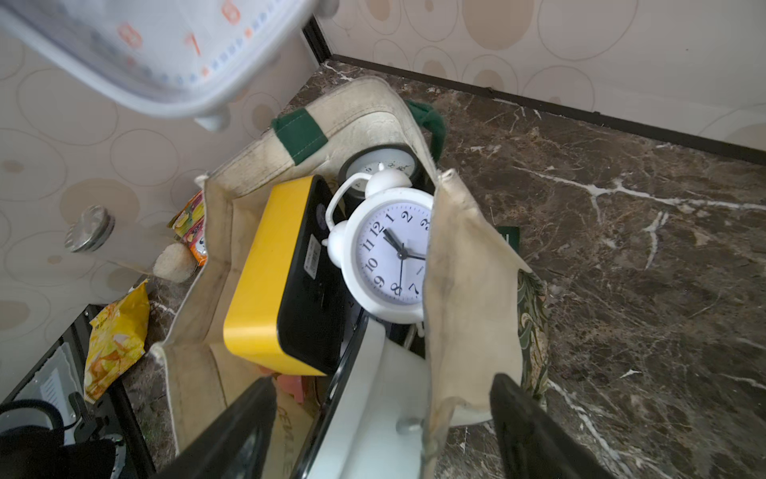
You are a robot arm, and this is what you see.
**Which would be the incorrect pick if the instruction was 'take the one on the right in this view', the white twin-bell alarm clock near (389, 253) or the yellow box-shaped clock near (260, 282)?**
the yellow box-shaped clock

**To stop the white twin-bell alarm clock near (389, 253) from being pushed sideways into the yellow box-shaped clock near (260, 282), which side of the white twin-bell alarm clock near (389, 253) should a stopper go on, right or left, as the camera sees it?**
left

